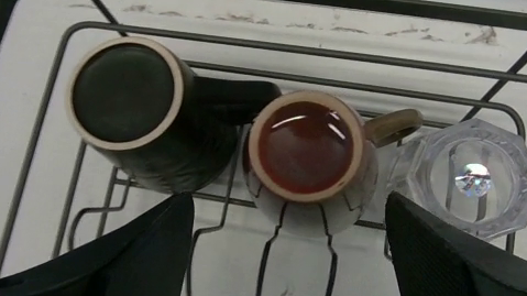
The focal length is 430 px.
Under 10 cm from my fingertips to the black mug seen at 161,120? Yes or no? yes
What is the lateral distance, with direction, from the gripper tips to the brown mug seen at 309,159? right: 0.8 cm
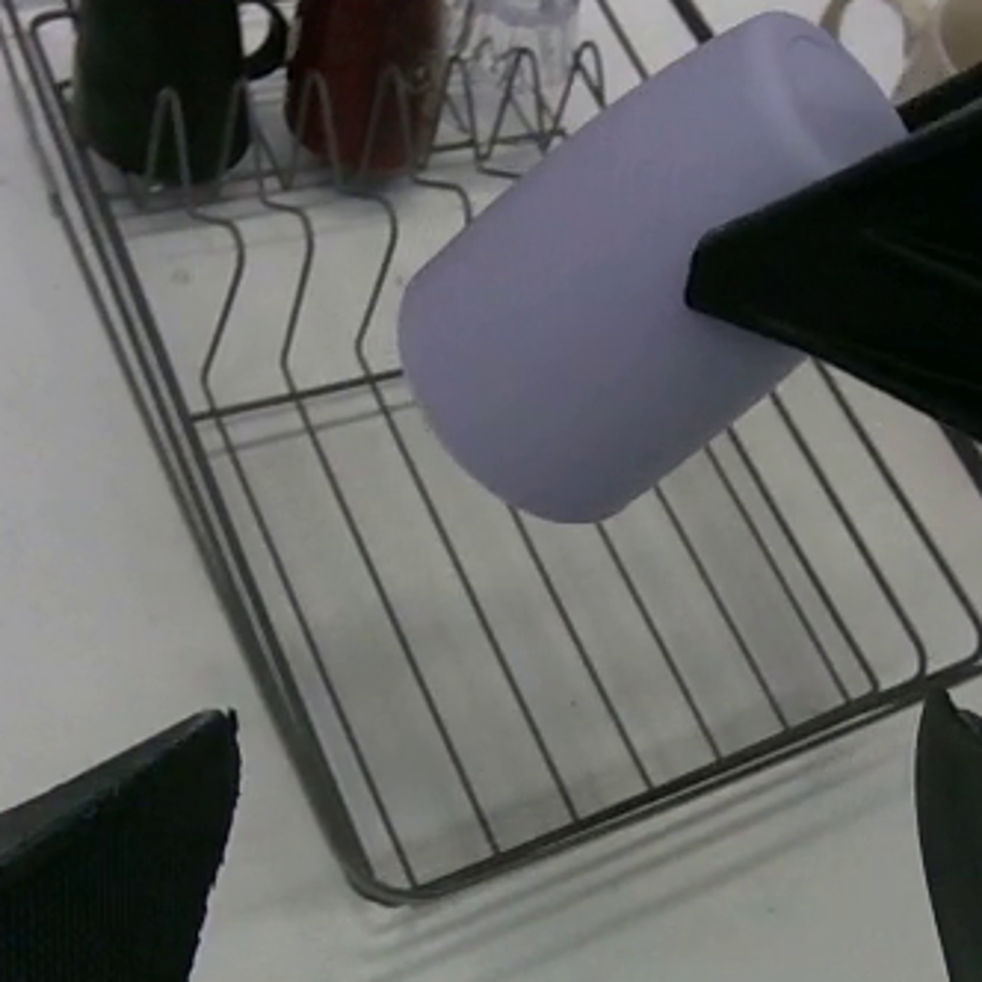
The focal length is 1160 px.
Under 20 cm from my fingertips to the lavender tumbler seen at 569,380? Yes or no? yes
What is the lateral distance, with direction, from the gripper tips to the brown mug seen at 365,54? left: 9.5 cm
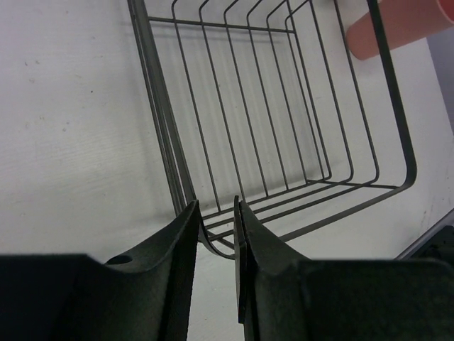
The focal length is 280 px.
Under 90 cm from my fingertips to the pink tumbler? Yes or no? yes
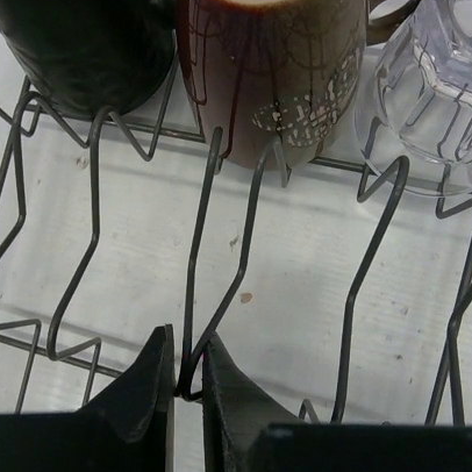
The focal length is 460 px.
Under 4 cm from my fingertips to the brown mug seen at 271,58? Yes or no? no
